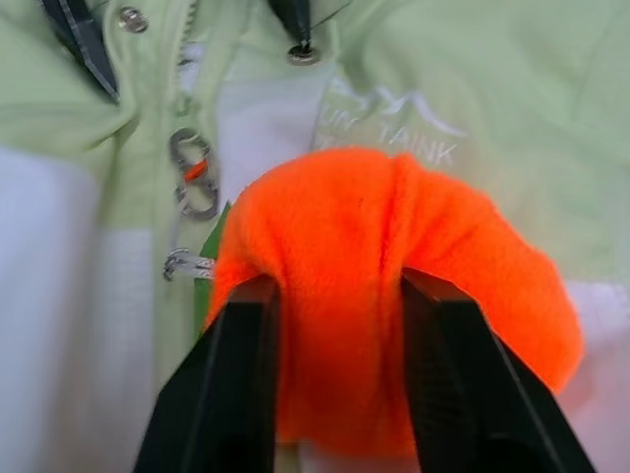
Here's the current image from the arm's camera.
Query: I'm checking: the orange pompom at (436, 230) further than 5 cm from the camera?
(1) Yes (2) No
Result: 1
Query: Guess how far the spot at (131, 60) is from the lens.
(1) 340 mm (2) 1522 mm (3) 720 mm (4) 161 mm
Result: 4
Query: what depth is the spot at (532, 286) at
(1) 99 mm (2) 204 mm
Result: 1
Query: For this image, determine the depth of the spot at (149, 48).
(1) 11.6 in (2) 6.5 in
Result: 2
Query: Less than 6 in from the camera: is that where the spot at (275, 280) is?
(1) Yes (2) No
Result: 1
